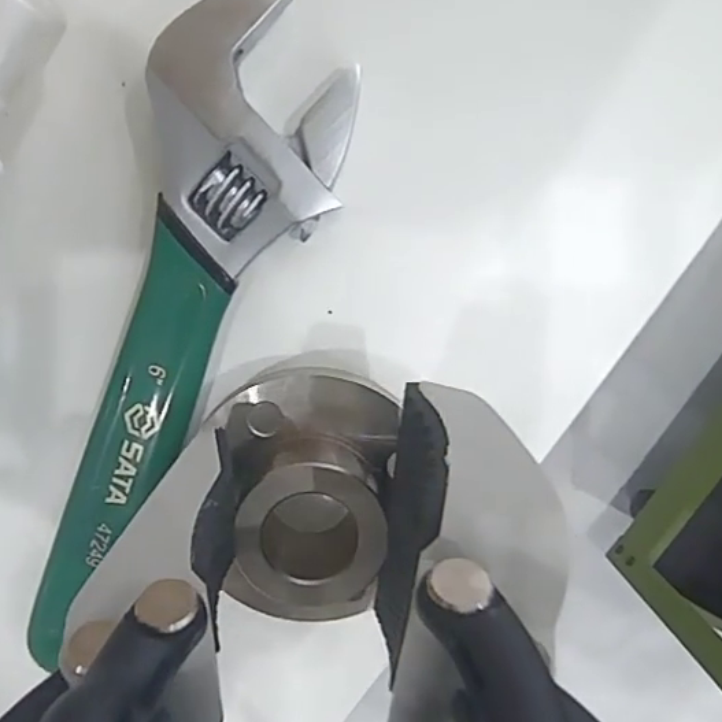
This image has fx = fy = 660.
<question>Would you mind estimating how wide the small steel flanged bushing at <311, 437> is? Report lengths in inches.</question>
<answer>1.0</answer>
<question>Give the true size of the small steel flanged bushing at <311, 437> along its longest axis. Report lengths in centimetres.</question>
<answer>4.9</answer>
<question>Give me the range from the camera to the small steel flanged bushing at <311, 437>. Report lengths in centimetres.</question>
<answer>12.3</answer>
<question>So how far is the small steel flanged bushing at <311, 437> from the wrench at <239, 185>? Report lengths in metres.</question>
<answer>0.050</answer>
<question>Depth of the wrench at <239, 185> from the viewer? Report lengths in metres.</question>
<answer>0.124</answer>
